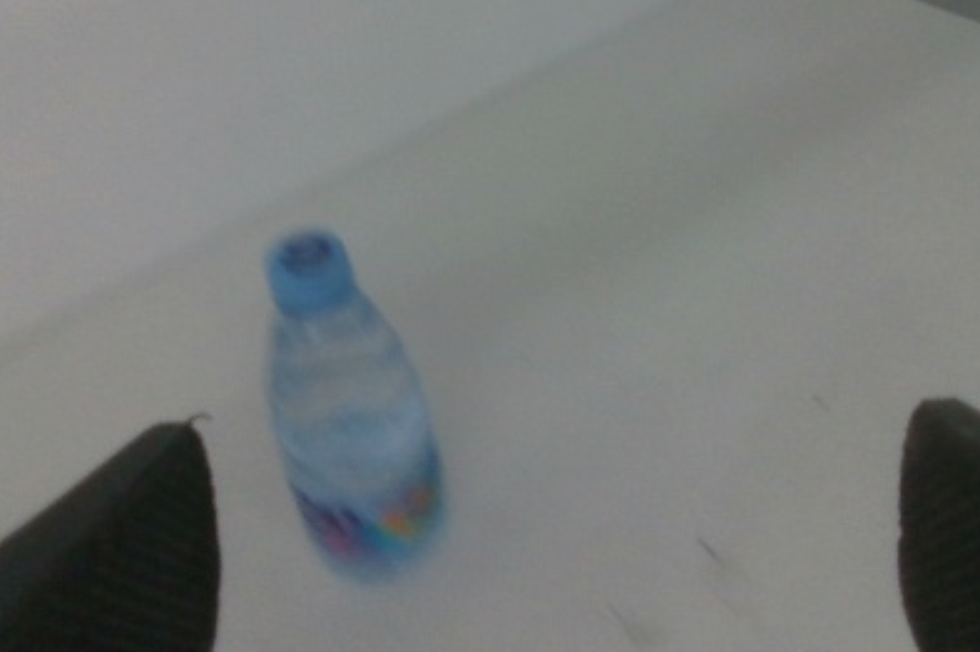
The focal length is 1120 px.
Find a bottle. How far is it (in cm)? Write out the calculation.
Position in the image: (354, 426)
Edges: (272, 423), (420, 379)
Span in the image = √((420 − 272)² + (423 − 379)²) = 154 px
Physical span ≈ 6.4 cm
Depth = focal length × physical span / span in the image = 1120 × 6.4 / 154 = 46.5 cm
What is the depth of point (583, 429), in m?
0.557
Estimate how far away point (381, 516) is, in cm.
46.4
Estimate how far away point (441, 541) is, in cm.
51.3
